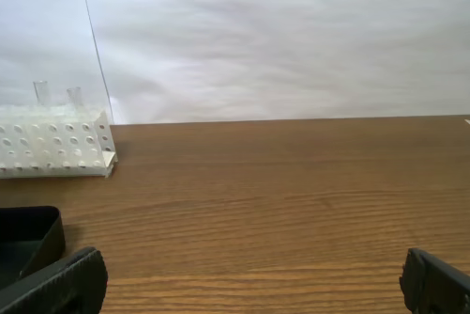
To grasp the white perforated rack seen at (43, 141), the jaws have to slide left.
